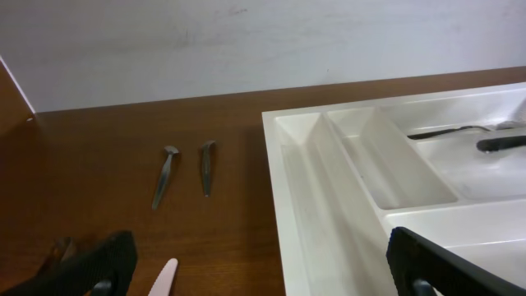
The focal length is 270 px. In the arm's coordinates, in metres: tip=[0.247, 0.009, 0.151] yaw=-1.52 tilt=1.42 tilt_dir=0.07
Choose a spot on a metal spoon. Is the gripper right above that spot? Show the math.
Metal spoon: at (170, 149)
Going straight down, the gripper lands: below the picture
Error right in the picture ≈ -0.168 m
Error up in the picture ≈ 0.299 m
Picture right, in the arm's axes = (cos(yaw), sin(yaw)) = (cos(-1.52), sin(-1.52)) = (0.051, -0.999)
Picture up, in the arm's axes = (-sin(yaw), cos(yaw)) = (0.999, 0.051)
Move = error right × picture right + error up × picture up = -0.168 × (0.051, -0.999) + 0.299 × (0.999, 0.051) = (0.290, 0.183) m
New position = tip + move = (0.247, 0.009) + (0.290, 0.183) = (0.537, 0.192) m
Distance to move = √(0.290² + 0.183²) = 0.343 m
Lined up (within 0.02 m)? 0.343 ≥ 0.02, so no
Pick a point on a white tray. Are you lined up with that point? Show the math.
White tray: at (384, 193)
Going straight down, the gripper lands: below the picture
Error right in the picture ≈ 0.135 m
Error up in the picture ≈ 0.181 m
Picture right, in the arm's axes = (cos(yaw), sin(yaw)) = (cos(-1.52), sin(-1.52)) = (0.051, -0.999)
Picture up, in the arm's axes = (-sin(yaw), cos(yaw)) = (0.999, 0.051)
Move = error right × picture right + error up × picture up = 0.135 × (0.051, -0.999) + 0.181 × (0.999, 0.051) = (0.188, -0.126) m
New position = tip + move = (0.247, 0.009) + (0.188, -0.126) = (0.435, -0.117) m
Distance to move = √(0.188² + (-0.126)²) = 0.226 m
Lined up (within 0.02 m)? 0.226 ≥ 0.02, so no
